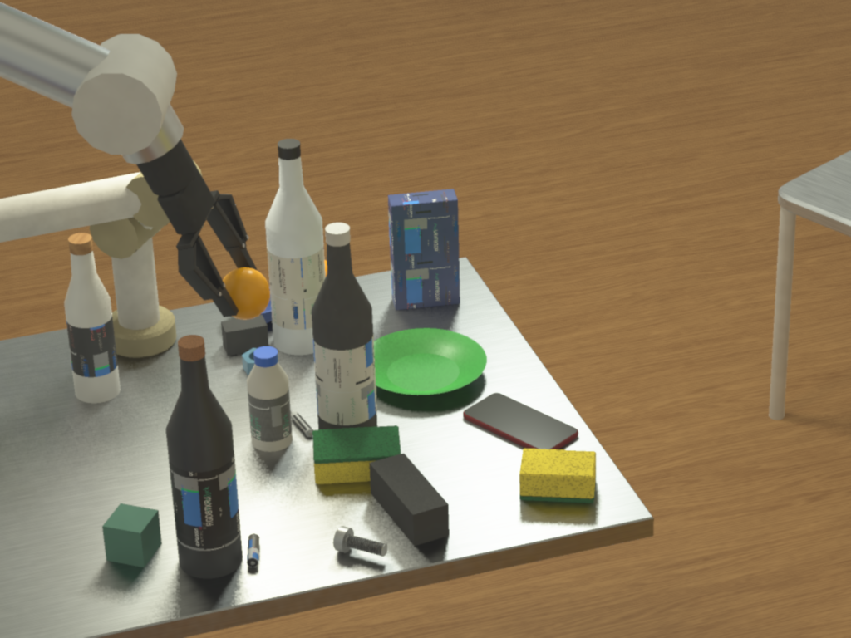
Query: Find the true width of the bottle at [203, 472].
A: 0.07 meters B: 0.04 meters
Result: A
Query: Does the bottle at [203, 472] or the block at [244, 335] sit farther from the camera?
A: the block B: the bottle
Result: A
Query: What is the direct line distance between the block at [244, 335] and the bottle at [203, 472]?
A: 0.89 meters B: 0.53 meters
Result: B
